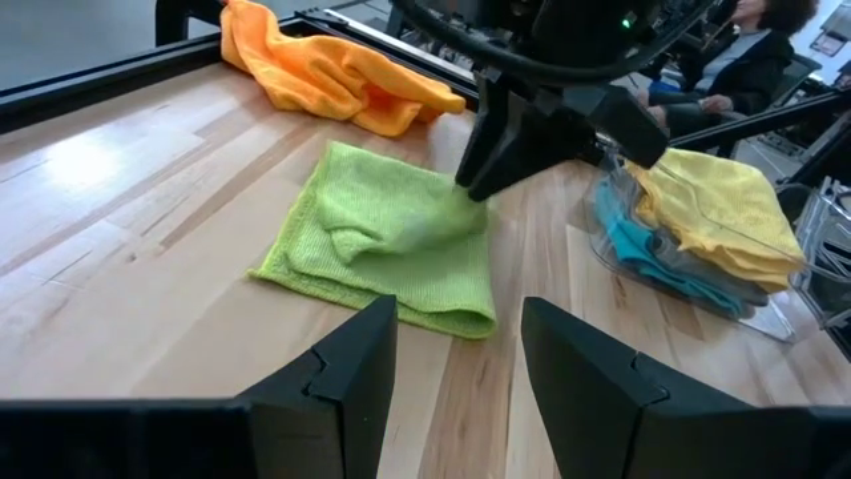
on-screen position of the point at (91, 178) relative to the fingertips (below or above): above
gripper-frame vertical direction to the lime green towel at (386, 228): down
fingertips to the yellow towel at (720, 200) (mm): 420
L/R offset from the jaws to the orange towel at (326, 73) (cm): left: 11.3
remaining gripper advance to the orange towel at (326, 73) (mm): 363
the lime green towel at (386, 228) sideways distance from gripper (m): left: 0.042
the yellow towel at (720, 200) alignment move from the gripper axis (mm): right: 275 / down: 48
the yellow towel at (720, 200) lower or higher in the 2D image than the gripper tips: higher
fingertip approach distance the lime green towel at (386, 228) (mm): 208
